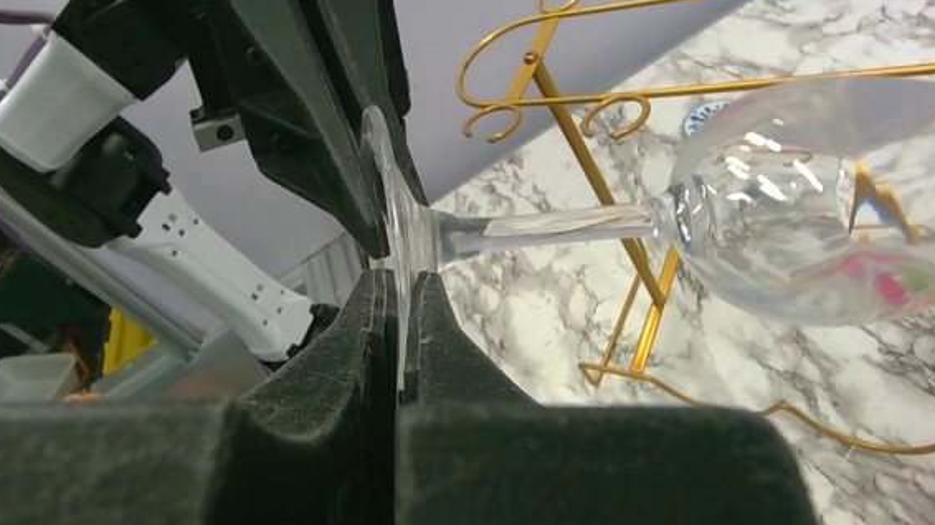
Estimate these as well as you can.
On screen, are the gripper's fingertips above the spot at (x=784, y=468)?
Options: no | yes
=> yes
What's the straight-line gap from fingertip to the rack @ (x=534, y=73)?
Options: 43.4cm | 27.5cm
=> 27.5cm
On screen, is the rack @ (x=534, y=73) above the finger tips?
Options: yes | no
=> yes
